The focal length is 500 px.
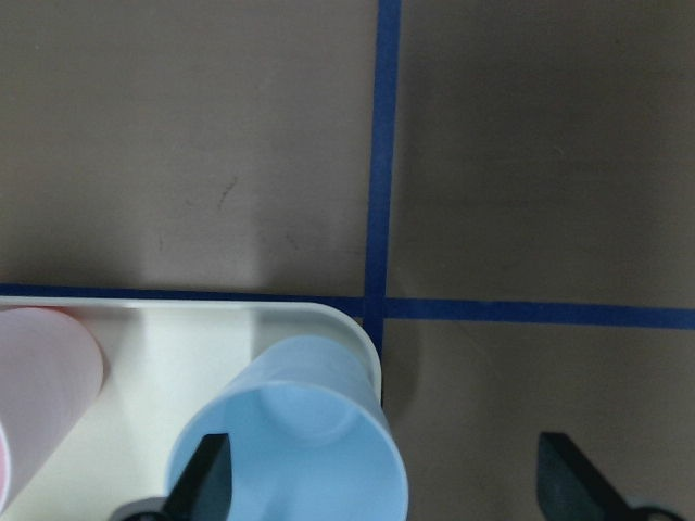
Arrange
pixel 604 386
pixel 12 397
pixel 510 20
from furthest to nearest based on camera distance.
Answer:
pixel 604 386 → pixel 510 20 → pixel 12 397

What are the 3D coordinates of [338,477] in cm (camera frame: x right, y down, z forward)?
(-0.5, 9.1, 21.4)

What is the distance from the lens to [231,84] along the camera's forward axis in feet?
0.721

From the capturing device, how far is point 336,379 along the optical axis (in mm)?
176

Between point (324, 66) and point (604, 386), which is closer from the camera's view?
point (324, 66)

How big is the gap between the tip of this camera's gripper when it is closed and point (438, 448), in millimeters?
97

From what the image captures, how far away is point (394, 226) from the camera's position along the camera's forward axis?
229mm

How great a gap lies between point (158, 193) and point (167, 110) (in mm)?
37

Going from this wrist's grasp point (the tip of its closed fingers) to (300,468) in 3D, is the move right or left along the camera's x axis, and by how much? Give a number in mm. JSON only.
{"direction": "left", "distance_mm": 35}

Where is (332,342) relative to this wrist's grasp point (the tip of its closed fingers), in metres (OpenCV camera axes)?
(-0.021, -0.020, 0.073)

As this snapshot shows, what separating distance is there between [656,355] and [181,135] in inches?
9.53

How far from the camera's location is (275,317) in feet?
0.766

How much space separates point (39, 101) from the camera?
221 mm

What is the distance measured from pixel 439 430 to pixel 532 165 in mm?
132

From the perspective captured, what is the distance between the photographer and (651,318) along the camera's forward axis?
235mm

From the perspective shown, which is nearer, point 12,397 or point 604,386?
point 12,397

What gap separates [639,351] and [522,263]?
71mm

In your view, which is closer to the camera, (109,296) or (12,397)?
(12,397)

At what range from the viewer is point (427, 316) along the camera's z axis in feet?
0.773

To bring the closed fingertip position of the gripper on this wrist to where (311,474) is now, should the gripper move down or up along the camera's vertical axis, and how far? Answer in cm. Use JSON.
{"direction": "down", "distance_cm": 3.6}

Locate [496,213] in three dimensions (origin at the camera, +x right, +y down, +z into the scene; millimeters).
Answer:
(66, -22, 228)

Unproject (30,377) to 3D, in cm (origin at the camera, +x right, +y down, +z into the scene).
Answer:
(-11.3, 4.1, 17.8)

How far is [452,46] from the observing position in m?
0.217

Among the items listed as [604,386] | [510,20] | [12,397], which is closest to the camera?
[12,397]

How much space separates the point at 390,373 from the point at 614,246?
119 mm

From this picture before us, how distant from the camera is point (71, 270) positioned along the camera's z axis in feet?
0.764

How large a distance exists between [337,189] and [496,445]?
0.479 feet
